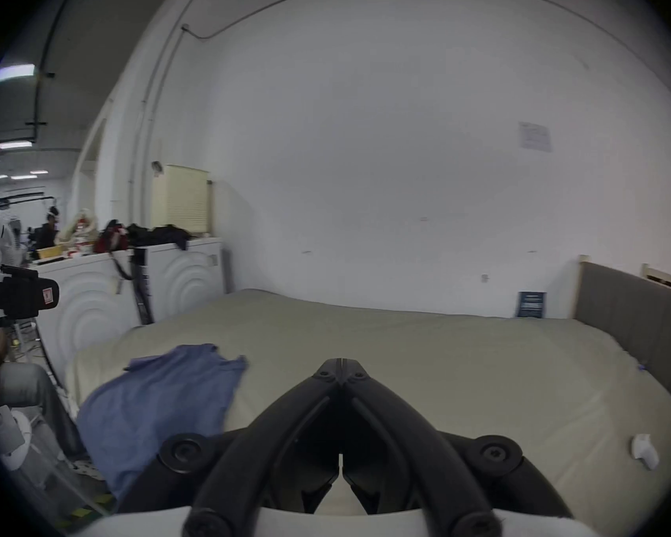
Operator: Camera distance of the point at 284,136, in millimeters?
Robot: 1215 mm.
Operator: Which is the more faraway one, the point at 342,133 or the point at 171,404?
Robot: The point at 342,133.
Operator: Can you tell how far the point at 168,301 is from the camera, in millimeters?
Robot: 974 mm.
